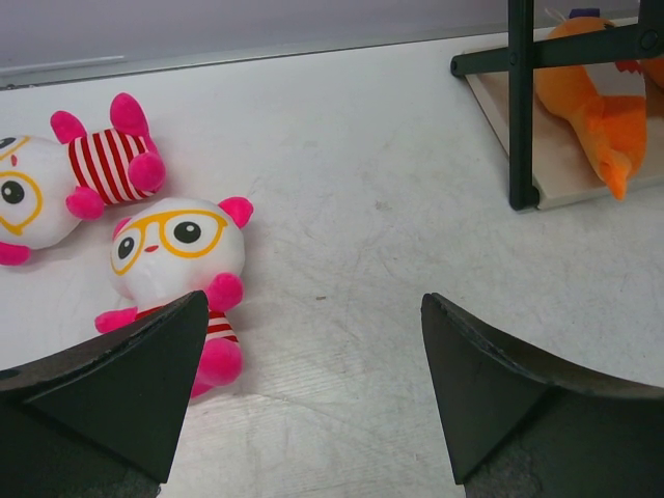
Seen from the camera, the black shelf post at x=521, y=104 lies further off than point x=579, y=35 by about 7.3 cm.
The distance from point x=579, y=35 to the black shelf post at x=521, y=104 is 8.1 cm.
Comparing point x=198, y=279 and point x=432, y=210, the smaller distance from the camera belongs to point x=198, y=279.
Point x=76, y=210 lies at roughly 37.8 cm from the camera.
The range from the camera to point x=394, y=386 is 38.4 cm.
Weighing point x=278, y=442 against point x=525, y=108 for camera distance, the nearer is point x=278, y=442.
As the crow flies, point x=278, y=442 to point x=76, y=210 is 28.3 cm.
